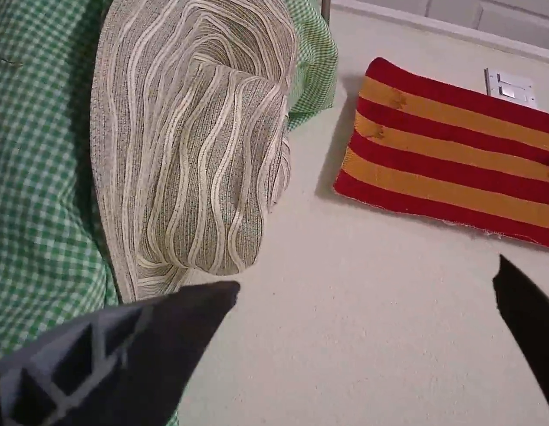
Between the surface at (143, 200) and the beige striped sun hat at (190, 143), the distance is 6.1 cm.
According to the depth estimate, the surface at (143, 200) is 31.3 cm from the camera.
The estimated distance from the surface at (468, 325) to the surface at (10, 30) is 58.0 cm.
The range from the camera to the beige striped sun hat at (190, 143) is 34.4 cm.
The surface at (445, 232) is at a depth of 62.9 cm.
